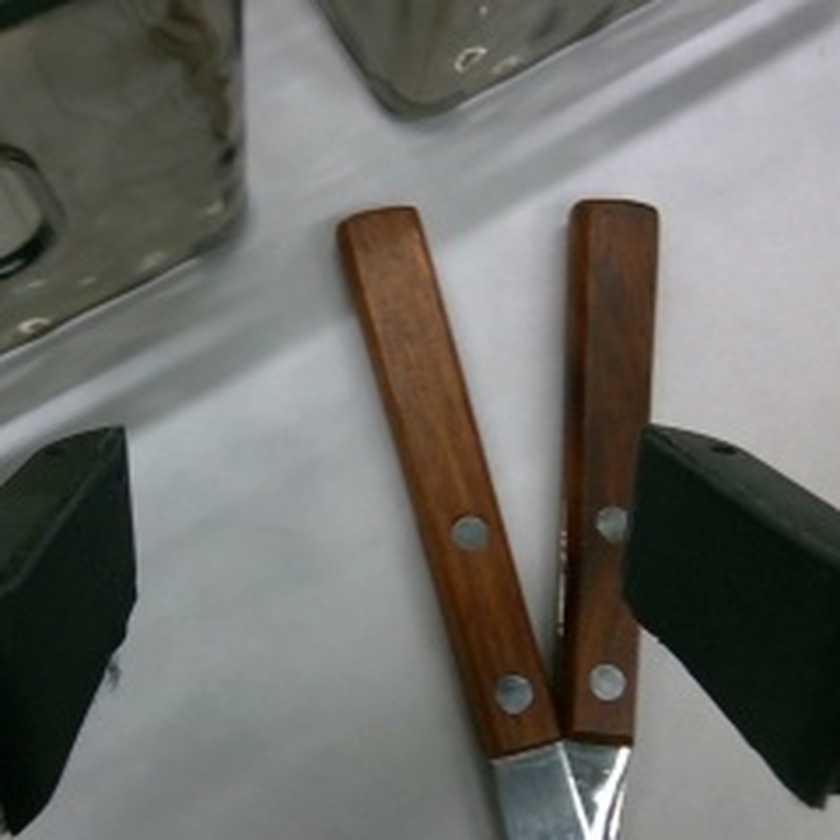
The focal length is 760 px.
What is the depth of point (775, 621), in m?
0.077
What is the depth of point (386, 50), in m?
0.139
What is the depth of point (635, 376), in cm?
13.7
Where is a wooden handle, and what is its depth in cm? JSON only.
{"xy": [379, 236], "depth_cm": 13.9}
